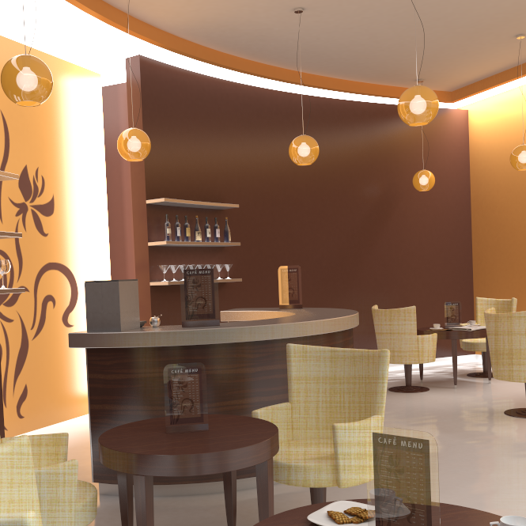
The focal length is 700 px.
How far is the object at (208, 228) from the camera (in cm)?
801.6
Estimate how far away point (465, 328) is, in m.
8.428
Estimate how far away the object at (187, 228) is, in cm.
774.8
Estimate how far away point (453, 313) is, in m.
8.705
